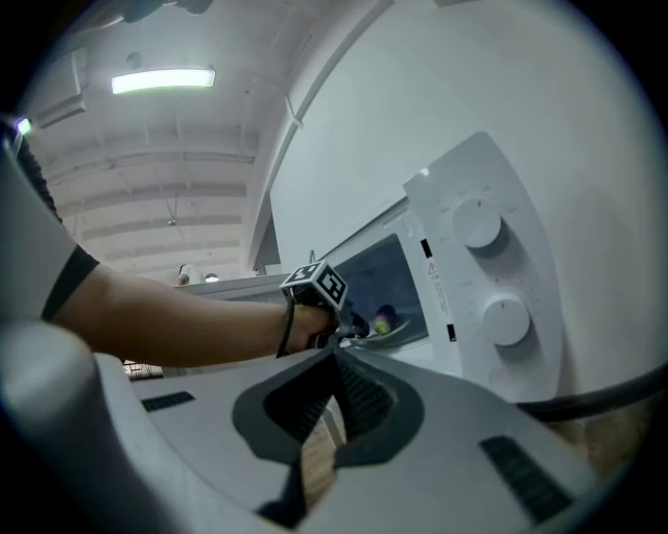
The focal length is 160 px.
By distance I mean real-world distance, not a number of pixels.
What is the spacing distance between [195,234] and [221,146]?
11.616 feet

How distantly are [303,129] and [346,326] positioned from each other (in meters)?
1.539

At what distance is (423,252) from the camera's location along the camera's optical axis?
6.70 inches

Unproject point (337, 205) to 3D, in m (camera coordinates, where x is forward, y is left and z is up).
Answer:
(0.828, -0.009, 0.343)

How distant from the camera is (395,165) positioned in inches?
20.50

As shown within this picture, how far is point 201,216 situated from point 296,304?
5.240 metres

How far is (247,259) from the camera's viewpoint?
3873mm

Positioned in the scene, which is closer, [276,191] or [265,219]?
[276,191]

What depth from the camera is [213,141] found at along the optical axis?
1.813 meters

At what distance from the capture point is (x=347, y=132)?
27.05 inches

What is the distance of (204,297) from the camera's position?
26.6 centimetres

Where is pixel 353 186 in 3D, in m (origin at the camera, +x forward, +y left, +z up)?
(0.715, -0.084, 0.402)

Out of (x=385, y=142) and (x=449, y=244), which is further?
(x=385, y=142)

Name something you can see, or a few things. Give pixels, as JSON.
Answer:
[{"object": "control knobs", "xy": [482, 223]}]

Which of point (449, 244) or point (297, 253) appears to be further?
point (297, 253)

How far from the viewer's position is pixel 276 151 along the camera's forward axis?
4.693ft

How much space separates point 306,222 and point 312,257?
273mm

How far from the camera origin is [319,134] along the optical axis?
0.883 meters
